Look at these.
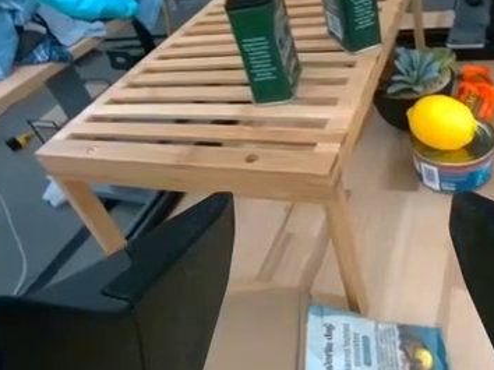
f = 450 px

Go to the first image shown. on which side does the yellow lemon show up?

right

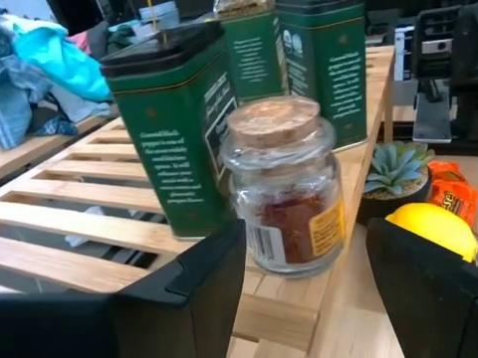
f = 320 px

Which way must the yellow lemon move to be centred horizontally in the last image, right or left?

left

